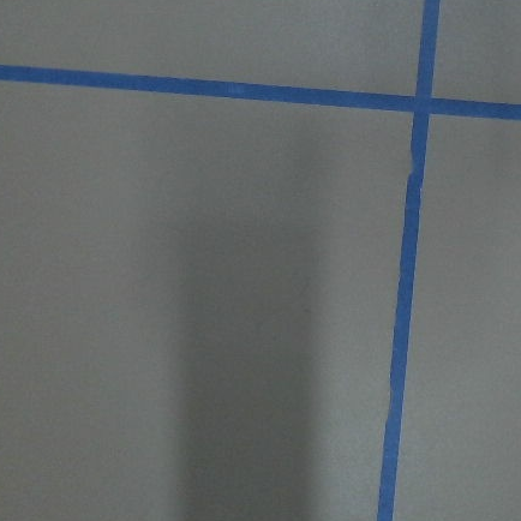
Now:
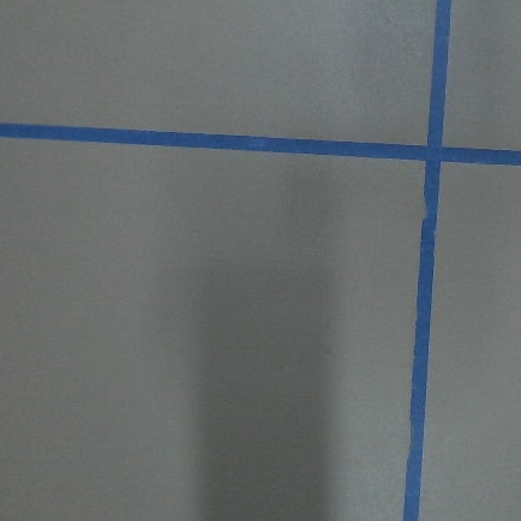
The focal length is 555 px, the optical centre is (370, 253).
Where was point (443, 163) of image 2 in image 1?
[432, 116]
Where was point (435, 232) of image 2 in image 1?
[421, 188]
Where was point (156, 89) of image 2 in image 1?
[128, 29]
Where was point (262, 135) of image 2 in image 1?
[240, 80]
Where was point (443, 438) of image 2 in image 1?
[423, 401]
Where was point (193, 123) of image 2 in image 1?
[168, 66]
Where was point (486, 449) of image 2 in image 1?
[467, 413]
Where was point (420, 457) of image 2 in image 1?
[400, 420]
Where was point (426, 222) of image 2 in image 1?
[412, 178]
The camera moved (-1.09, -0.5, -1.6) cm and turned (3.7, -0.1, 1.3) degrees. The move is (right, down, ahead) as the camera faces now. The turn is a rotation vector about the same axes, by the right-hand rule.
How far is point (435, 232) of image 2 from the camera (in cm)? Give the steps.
Match in image 1: (421, 188)
Lens distortion: small
Corrected for the turn = (421, 188) rotated by (-3.7, 0.1, -1.3) degrees = (421, 223)
Disparity in x = 421 - 435 = -14 px
Pixels from centre = 421 - 370 = 51 px
Depth = (focal length × move right - pixels from centre × move ahead) / disparity = (555 × (-1.09) - 51 × (-1.6)) / (-14) = (-604.95 - (-81.6)) / (-14) = -523.35 / (-14) = 37.4 cm
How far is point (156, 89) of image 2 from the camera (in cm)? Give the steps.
Match in image 1: (128, 29)
Lens distortion: small
Corrected for the turn = (128, 29) rotated by (-3.7, 0.1, -1.3) degrees = (130, 75)
Disparity in x = 130 - 156 = -26 px
Pixels from centre = 130 - 370 = -240 px
Depth = (focal length × move right - pixels from centre × move ahead) / disparity = (555 × (-1.09) - (-240) × (-1.6)) / (-26) = (-604.95 - 384) / (-26) = -988.95 / (-26) = 38.0 cm
